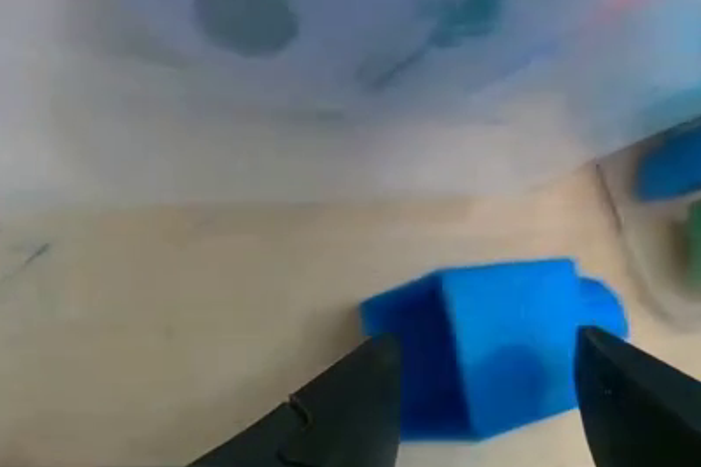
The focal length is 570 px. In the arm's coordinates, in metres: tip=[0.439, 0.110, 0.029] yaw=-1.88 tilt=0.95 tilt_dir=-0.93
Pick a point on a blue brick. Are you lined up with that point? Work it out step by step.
Blue brick: at (485, 352)
Going straight down, the gripper lands at: (485, 346)
Gap right in the image ≈ -0.007 m
Gap up in the image ≈ -0.003 m
Image right, in the arm's axes = (cos(yaw), sin(yaw)) = (cos(-1.88), sin(-1.88)) = (-0.304, -0.953)
Image up, in the arm's axes = (-sin(yaw), cos(yaw)) = (0.953, -0.304)
Move = gap right × image right + gap up × image up = -0.007 × (-0.304, -0.953) + (-0.003) × (0.953, -0.304) = (-0.001, 0.008) m
Target = tip + move = (0.439, 0.110) + (-0.001, 0.008) = (0.438, 0.118) m
Distance to move = √((-0.001)² + 0.008²) = 0.008 m
Lined up (within 0.02 m)? 0.008 < 0.02, so yes
